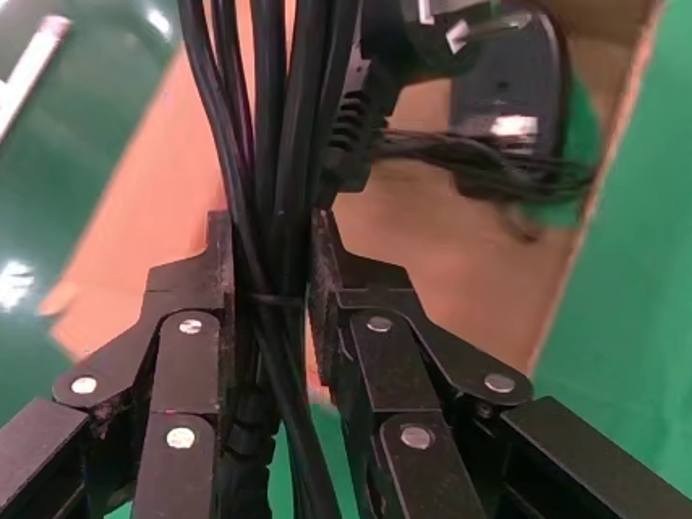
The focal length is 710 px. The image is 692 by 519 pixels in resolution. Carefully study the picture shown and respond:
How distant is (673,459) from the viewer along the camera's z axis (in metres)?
0.330

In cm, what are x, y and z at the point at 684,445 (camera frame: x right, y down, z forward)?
(14.2, 7.9, 33.0)

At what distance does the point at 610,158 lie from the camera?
371 millimetres

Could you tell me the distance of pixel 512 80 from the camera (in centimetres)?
36.1

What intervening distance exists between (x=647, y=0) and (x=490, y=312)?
0.542 feet

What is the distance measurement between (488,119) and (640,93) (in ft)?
0.275

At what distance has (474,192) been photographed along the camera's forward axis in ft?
1.261

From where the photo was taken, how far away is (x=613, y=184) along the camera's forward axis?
37.3cm

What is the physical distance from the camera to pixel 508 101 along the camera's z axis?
14.13 inches

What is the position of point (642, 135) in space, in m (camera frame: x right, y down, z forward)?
(0.145, -0.062, 0.376)

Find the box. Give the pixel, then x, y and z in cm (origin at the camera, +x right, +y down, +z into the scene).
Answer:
(482, 255), at (6.7, -0.3, 37.6)

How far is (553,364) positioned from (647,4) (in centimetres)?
17.7

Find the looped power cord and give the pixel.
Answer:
(273, 28)

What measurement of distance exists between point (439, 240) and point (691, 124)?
13.2 centimetres

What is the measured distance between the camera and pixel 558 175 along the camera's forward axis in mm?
358

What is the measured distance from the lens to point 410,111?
40.7cm
